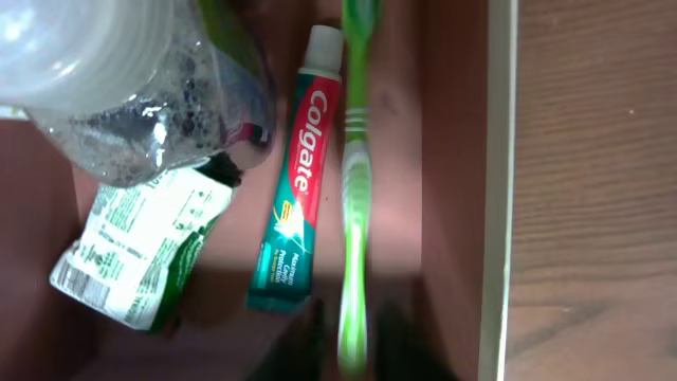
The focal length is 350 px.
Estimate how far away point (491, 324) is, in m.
0.107
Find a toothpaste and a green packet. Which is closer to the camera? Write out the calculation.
Toothpaste: at (278, 294), depth ~ 17.9 cm
Green packet: at (121, 271), depth ~ 15.4 cm
Depths: 15.4 < 17.9
Closer: green packet
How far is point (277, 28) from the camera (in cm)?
17.3
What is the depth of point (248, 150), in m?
0.161
